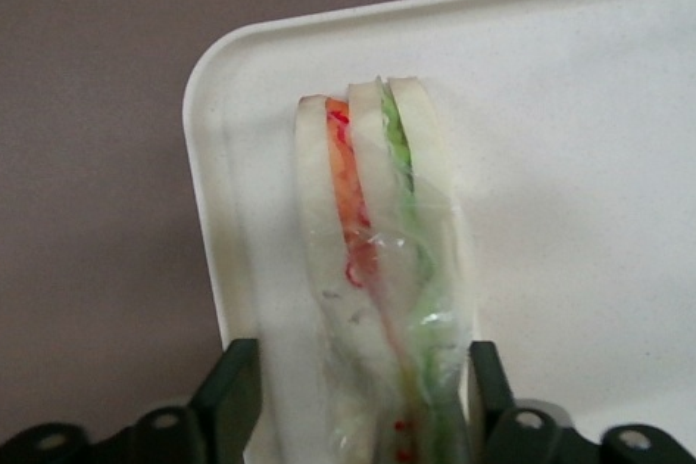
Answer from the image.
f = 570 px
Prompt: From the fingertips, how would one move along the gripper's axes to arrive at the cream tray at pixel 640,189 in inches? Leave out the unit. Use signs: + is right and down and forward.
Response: [+3.9, -1.6, +2.2]

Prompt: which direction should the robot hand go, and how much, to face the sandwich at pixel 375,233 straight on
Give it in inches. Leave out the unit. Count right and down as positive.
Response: [+0.1, -1.5]

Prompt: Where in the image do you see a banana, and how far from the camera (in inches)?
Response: no banana visible

